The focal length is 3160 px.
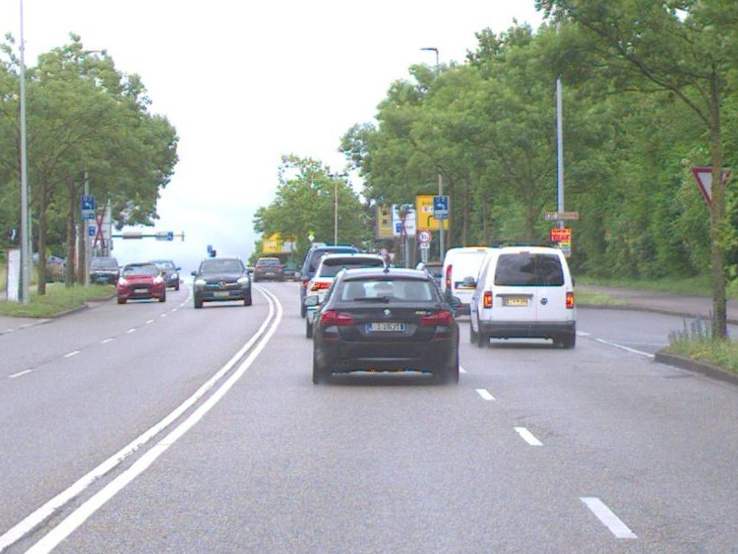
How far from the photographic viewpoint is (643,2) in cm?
4729

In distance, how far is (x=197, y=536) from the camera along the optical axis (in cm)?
1700

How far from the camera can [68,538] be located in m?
16.8

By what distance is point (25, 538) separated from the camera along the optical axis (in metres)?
16.8

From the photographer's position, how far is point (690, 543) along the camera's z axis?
1690 centimetres

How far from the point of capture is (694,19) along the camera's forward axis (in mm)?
47128

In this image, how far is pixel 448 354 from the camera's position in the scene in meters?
38.5

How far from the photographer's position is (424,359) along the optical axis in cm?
3862

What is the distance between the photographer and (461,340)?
38.4m
